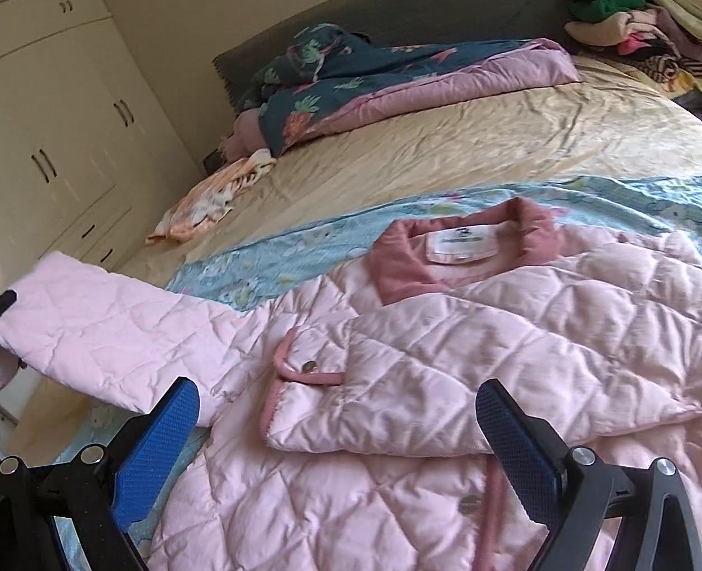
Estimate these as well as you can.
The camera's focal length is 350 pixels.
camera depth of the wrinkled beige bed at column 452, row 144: 73.2 centimetres.
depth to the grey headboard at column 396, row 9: 138.4 centimetres.
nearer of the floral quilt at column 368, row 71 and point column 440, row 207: Point column 440, row 207.
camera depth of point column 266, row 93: 138.7 centimetres.
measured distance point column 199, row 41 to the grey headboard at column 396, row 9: 140.4 centimetres.
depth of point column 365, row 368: 29.0 centimetres.
